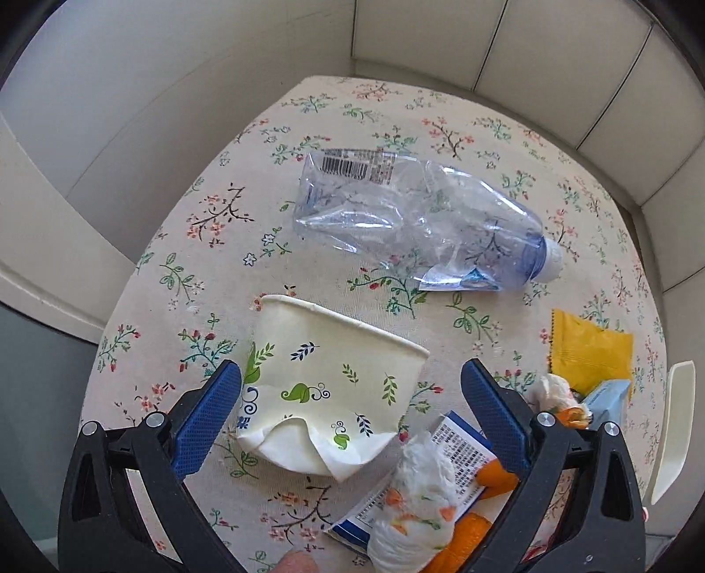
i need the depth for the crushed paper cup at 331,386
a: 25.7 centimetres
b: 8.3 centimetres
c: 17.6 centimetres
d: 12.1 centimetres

d

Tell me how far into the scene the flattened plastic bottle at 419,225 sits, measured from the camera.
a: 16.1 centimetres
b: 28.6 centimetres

a

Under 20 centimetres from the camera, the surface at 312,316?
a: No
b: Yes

b

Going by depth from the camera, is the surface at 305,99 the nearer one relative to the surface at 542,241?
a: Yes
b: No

b

